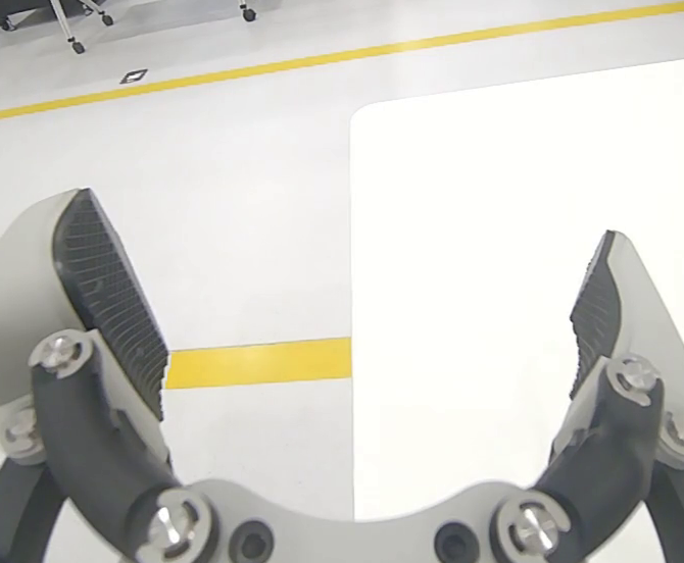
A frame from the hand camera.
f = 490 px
I want to know how far the point at (25, 163) is from the camera. Tell me briefly.
=> Somewhere near 205.3 cm.
Report the depth value at the point at (431, 269). Answer in a sentence.
=> The camera is 35.6 cm from the point at (431, 269).
What depth would a depth sensor at the camera report for the point at (288, 523)? Tell me briefly.
=> Approximately 6.9 cm.
If you measured from the camera, would the point at (195, 53) or the point at (214, 287) be closer? Tell me briefly.
=> The point at (214, 287), by the look of it.
distance the point at (440, 419) and the point at (214, 287)
Answer in a sentence.
=> I get 118.9 cm.
Checking: how far is the point at (125, 339) from my camera right now? Tell me briefly.
=> About 10.6 cm from the camera.
Tell me the distance from the viewpoint to the point at (440, 419). Answer in a sentence.
=> I'd estimate 29.4 cm.
